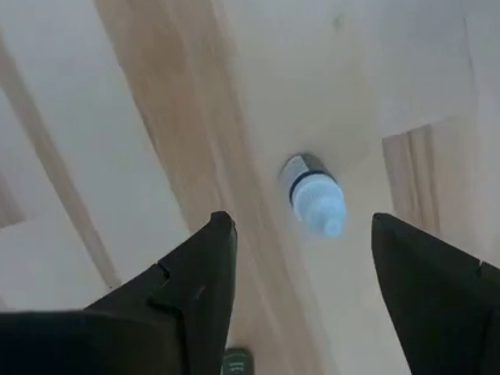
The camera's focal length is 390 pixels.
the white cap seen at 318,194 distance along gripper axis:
2.6 cm
